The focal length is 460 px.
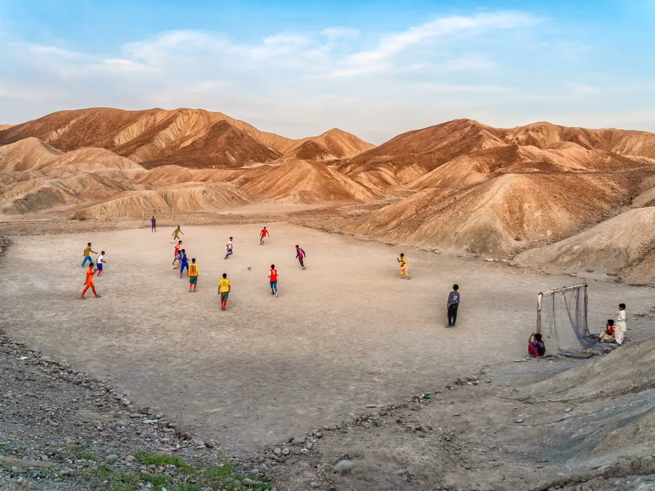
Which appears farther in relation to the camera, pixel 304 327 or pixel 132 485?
pixel 304 327

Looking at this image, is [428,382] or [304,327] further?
[304,327]

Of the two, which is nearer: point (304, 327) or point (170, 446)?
point (170, 446)

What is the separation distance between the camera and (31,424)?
23.9 feet

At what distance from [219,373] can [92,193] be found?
2555 inches

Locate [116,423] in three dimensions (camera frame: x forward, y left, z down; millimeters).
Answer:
(8097, 3680, 3106)

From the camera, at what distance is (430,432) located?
7990 mm

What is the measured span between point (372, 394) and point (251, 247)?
2177 cm

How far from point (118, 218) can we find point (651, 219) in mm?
46449

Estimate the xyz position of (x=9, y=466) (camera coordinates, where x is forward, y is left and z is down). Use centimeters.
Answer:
(531, 363, 253)

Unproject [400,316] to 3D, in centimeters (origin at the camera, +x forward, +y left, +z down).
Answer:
(1567, -247, 242)

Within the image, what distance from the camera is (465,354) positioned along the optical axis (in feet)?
39.9

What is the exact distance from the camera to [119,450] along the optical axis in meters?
6.87

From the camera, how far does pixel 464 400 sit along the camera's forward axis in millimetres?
9345

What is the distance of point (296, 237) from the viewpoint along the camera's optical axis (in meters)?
34.9

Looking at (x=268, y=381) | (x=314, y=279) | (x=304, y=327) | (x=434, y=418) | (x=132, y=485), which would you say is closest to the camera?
(x=132, y=485)

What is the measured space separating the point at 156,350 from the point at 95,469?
21.1 ft

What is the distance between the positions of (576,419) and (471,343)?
5.84 meters

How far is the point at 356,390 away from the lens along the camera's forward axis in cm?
989

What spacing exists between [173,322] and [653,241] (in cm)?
2109

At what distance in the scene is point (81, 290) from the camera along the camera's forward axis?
18097 millimetres

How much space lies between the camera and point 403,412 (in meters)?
8.91

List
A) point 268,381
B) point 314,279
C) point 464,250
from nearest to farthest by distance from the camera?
point 268,381 → point 314,279 → point 464,250
